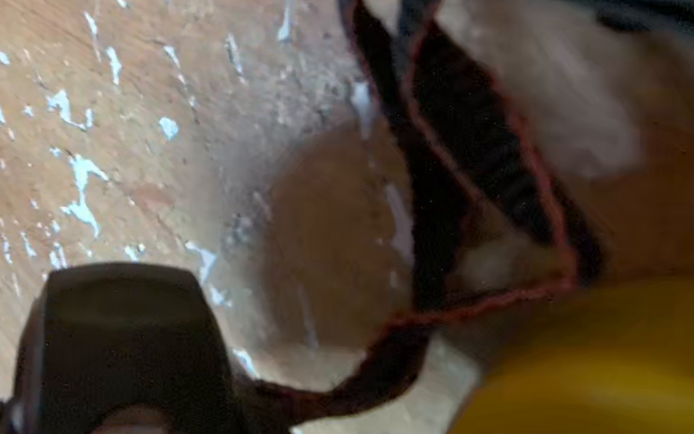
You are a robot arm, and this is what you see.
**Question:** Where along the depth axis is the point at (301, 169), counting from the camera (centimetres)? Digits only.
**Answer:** 11.5

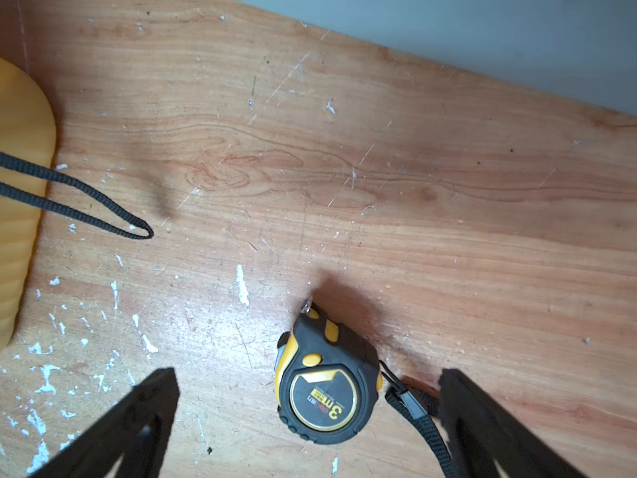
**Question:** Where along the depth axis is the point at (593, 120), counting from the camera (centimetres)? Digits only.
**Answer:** 15.1

